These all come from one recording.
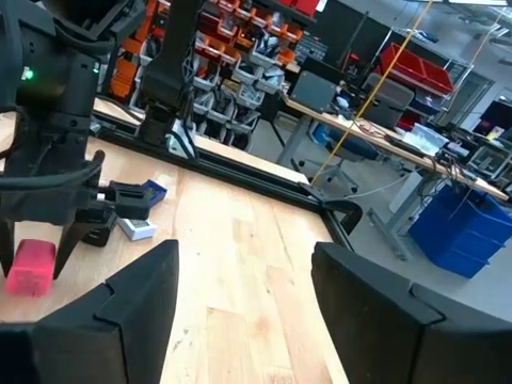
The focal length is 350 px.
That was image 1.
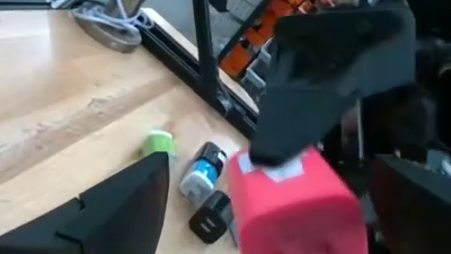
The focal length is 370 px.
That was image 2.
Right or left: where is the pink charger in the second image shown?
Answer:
right
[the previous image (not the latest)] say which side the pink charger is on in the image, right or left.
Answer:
left
